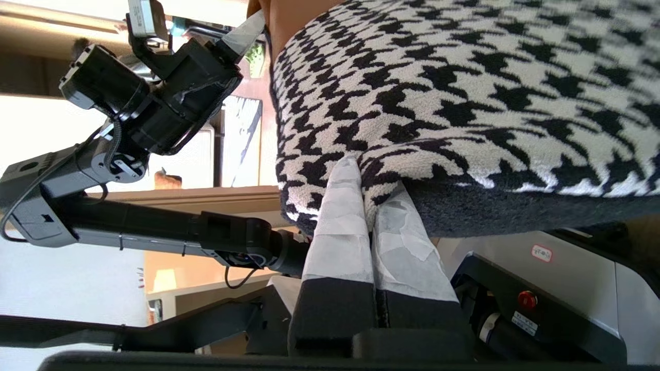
<question>Need to know the nearer one: the surface at (359, 289) or the surface at (128, 136).</question>
<answer>Closer: the surface at (359, 289)</answer>
<question>Can you tell how far the surface at (101, 81) is from the camera (mm)?</question>
<answer>It's about 364 mm away.</answer>
<question>Give me the depth of the surface at (237, 45). Report lengths in mm.</question>
<answer>Its depth is about 370 mm.</answer>
<question>What's the distance between the surface at (91, 72) and the surface at (101, 81) (mm)?</question>
<answer>My estimate is 12 mm.</answer>
<question>What's the camera's distance to the surface at (165, 123) (mm)?</question>
<answer>About 392 mm.</answer>
